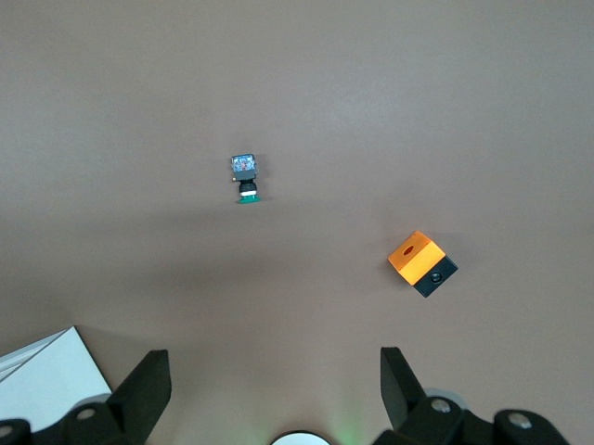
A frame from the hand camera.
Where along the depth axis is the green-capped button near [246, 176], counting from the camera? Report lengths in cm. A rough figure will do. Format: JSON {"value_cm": 58}
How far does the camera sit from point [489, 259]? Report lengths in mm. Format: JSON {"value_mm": 633}
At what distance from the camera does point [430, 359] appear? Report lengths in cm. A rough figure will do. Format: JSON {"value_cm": 68}
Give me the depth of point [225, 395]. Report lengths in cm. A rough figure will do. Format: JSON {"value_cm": 69}
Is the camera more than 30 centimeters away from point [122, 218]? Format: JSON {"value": true}
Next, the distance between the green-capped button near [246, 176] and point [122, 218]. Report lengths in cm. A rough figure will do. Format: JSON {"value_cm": 24}
